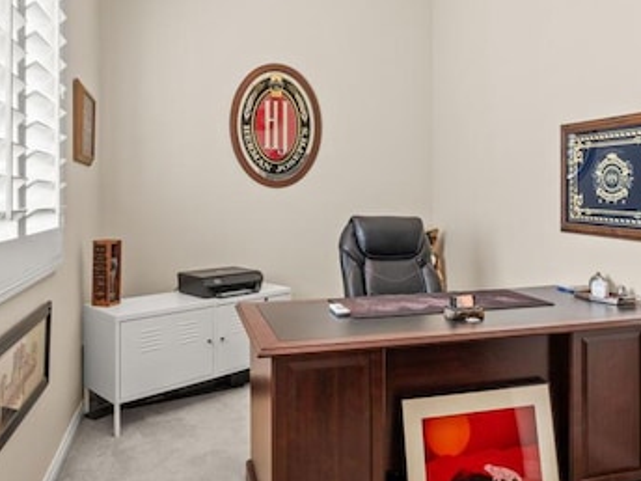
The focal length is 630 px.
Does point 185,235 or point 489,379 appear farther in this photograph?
point 185,235

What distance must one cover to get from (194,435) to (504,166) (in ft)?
7.63

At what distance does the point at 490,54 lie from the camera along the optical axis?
3860 mm

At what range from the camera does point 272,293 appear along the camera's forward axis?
411cm

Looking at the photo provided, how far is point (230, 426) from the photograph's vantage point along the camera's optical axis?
140 inches

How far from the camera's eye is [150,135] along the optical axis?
14.1 ft

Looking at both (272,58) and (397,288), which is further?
(272,58)

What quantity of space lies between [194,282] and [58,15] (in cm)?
178

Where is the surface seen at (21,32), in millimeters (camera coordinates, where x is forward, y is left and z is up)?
(2101, 972, 687)

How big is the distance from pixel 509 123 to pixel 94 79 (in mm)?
2569

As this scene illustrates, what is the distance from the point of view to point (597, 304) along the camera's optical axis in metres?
2.67

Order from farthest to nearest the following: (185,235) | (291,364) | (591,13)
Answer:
(185,235) > (591,13) > (291,364)

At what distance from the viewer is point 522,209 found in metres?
3.56

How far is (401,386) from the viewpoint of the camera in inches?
96.2

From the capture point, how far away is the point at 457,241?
443cm

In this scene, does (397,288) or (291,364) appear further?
(397,288)

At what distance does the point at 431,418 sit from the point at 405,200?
2.63 metres

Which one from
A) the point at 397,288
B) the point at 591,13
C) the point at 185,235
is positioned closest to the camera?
the point at 591,13

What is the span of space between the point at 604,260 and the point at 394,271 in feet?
3.76

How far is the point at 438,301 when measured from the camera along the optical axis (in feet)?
9.18

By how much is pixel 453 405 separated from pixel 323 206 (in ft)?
8.15

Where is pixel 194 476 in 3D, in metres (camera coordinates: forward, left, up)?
(2.99, 0.55, -1.05)

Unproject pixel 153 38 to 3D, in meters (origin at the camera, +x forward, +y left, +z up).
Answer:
(4.25, 1.11, 1.37)
